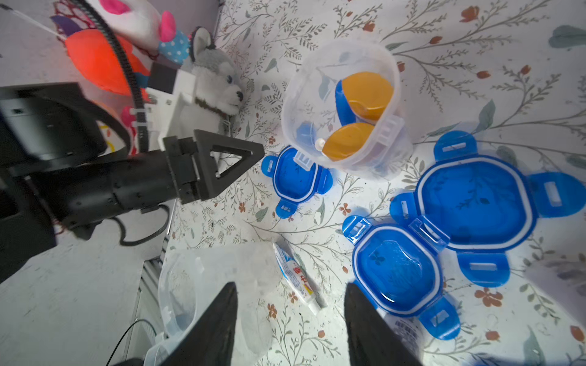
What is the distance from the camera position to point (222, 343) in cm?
7.9

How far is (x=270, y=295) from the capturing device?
316 millimetres

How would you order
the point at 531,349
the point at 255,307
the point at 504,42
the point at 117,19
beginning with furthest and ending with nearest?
1. the point at 117,19
2. the point at 255,307
3. the point at 504,42
4. the point at 531,349

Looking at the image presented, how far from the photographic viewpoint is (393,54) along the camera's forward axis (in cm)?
25.2

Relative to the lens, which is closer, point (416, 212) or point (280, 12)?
point (416, 212)

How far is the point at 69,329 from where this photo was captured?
48.9 cm

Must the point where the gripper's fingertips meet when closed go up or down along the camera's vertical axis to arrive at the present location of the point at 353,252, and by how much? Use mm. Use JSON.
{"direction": "down", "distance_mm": 30}

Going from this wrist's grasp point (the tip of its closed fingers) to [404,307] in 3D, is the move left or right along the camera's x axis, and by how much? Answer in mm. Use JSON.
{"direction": "right", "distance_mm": 116}

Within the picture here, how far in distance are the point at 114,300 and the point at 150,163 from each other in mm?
596

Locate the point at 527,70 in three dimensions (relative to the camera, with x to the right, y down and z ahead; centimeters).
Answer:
(21.1, -9.0, 18.2)

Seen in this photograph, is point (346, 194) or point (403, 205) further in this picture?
point (346, 194)

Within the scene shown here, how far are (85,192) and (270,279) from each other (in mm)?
244

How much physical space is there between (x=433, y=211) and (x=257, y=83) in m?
0.346

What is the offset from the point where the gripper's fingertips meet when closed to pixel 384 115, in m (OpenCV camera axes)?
(0.051, -0.084, 0.019)

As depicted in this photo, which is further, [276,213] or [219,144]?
[276,213]

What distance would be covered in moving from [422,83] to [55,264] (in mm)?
750

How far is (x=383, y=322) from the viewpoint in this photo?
71mm

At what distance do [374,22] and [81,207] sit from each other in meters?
0.374

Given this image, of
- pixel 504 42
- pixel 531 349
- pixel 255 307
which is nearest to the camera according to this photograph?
pixel 531 349

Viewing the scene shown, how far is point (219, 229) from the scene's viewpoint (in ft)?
1.338

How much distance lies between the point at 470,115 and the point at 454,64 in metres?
0.055

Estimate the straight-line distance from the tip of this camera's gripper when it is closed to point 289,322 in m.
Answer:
0.241

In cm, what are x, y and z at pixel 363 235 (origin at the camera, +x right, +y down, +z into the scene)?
(8.5, 6.2, 24.1)

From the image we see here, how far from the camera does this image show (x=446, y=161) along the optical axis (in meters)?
0.202

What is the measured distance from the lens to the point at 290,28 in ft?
1.183

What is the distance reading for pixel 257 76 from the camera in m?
0.397

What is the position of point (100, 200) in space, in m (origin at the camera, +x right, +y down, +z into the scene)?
(-0.167, 0.018, 0.179)
